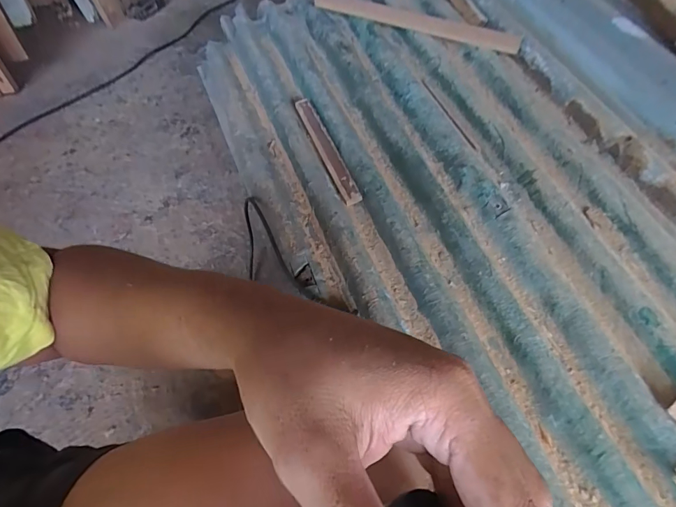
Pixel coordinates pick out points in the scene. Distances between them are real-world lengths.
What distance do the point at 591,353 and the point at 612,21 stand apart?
2.210ft

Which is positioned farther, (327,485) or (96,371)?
(96,371)

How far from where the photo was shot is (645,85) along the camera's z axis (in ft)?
2.445

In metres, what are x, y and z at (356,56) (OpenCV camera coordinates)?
(0.040, -0.413, 0.867)

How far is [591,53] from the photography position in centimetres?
80.6

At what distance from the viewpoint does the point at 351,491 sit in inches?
4.89

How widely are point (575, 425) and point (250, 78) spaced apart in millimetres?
911

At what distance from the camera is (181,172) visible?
109.5cm

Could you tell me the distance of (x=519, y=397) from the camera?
1.768 ft

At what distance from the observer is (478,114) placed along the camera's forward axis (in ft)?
2.509

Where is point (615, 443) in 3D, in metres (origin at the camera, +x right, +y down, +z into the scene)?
(0.347, 0.237, 0.495)

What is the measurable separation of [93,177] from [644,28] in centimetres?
126.9

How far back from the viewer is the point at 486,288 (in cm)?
60.0

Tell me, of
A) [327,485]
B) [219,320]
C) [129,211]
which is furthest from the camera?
[129,211]

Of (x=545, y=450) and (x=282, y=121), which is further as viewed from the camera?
(x=282, y=121)

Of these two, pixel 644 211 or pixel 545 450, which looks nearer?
pixel 545 450

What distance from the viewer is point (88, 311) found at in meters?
0.280

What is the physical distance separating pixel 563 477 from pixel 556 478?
0.022 metres

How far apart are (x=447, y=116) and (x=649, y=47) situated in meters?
0.402

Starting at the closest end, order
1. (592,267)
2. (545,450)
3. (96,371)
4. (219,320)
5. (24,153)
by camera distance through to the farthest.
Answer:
(219,320) < (545,450) < (592,267) < (96,371) < (24,153)

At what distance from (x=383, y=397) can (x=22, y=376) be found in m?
0.894

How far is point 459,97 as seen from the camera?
785mm

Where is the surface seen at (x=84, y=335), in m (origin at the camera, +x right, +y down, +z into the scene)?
(-0.181, 0.059, 0.293)
